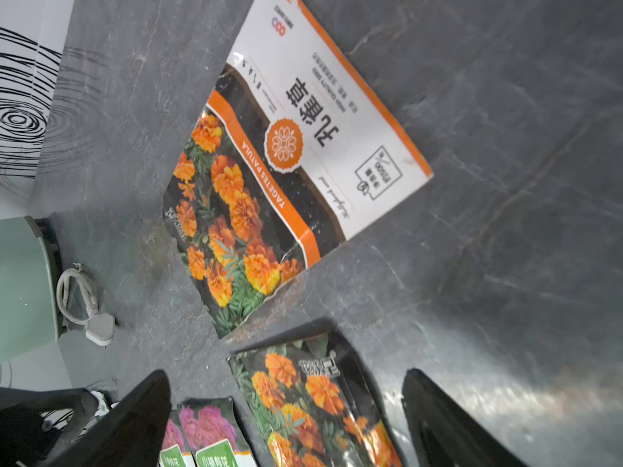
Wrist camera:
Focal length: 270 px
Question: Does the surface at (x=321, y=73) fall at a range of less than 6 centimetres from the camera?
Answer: No

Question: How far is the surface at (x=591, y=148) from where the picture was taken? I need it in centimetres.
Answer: It's 8.4 centimetres away.

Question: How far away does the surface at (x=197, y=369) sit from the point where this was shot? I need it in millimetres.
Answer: It's roughly 235 millimetres from the lens.

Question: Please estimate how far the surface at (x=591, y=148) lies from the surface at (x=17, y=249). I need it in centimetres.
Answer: Best guess: 61.5 centimetres.

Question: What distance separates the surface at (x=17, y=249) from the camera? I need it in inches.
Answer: The camera is 14.7 inches from the surface at (x=17, y=249).

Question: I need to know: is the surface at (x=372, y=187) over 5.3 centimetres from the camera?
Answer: Yes

